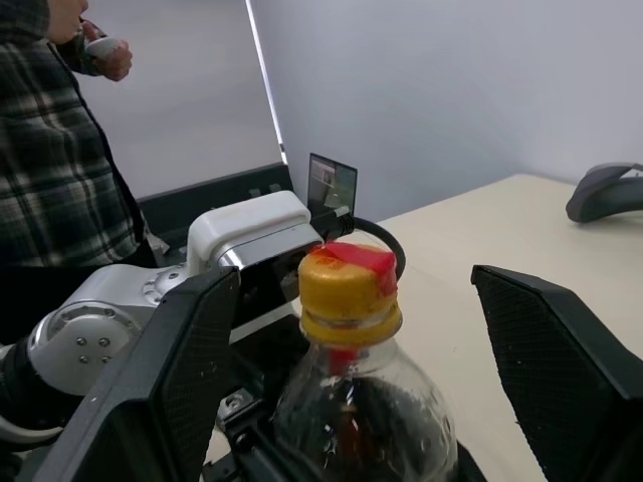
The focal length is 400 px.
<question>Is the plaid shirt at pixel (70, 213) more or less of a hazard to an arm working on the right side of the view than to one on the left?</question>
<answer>Less.</answer>
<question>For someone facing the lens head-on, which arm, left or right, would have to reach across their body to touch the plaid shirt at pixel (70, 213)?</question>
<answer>Left.</answer>
